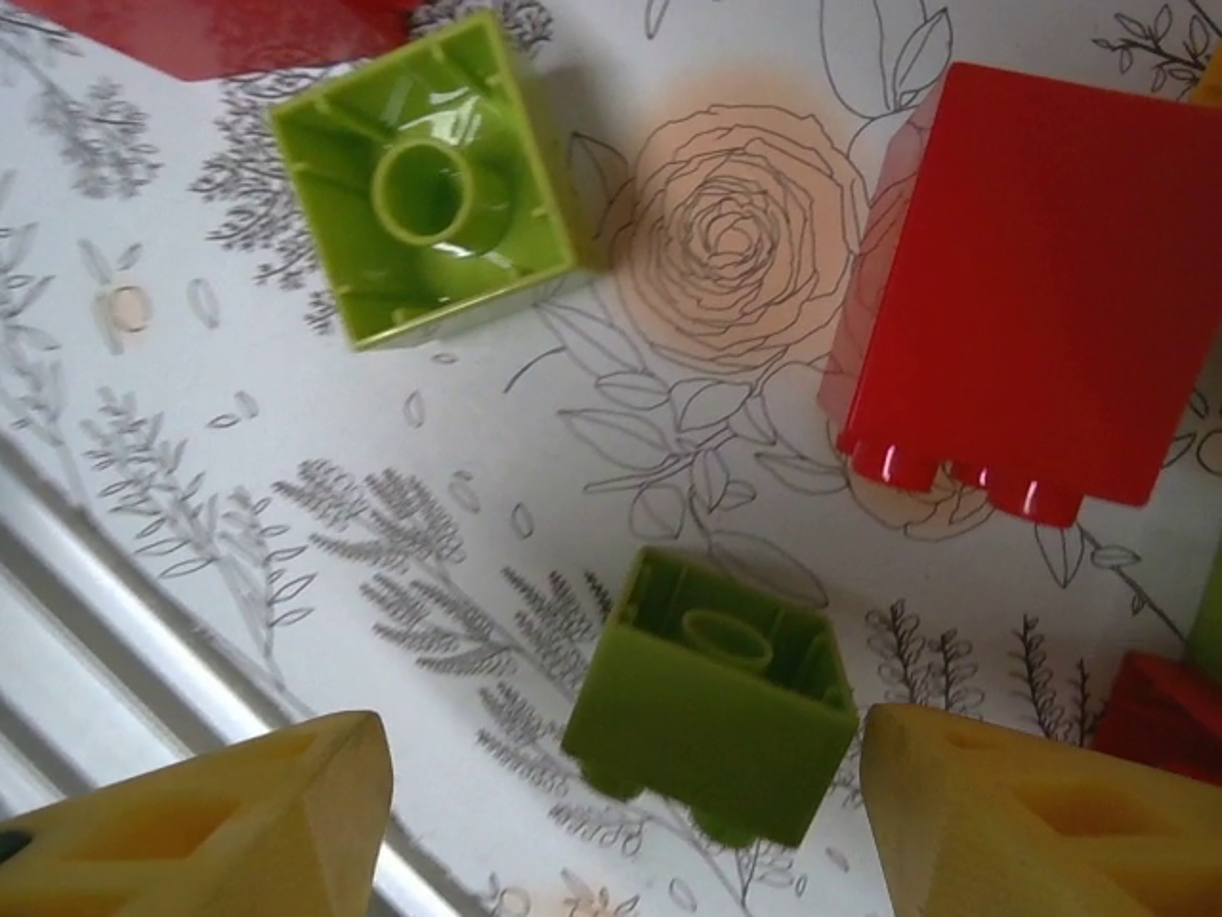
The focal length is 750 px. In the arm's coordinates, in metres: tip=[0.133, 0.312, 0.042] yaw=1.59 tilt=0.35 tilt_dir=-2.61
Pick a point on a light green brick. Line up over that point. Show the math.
Light green brick: at (711, 698)
Where the gripper would land: (626, 742)
Offset right in the picture ≈ 0.011 m
Offset up in the picture ≈ 0.008 m
Picture right, in the arm's axes = (cos(yaw), sin(yaw)) = (cos(1.59), sin(1.59)) = (-0.019, 1.000)
Picture up, in the arm's axes = (-sin(yaw), cos(yaw)) = (-1.000, -0.019)
Move = offset right · picture right + offset up · picture up = 0.011 · (-0.019, 1.000) + 0.008 · (-1.000, -0.019) = (-0.008, 0.011) m
New position = tip + move = (0.133, 0.312) + (-0.008, 0.011) = (0.125, 0.323) m
Length of the move = √((-0.008)² + 0.011²) = 0.014 m
Lined up already (within 0.02 m)? 0.014 < 0.02, so yes
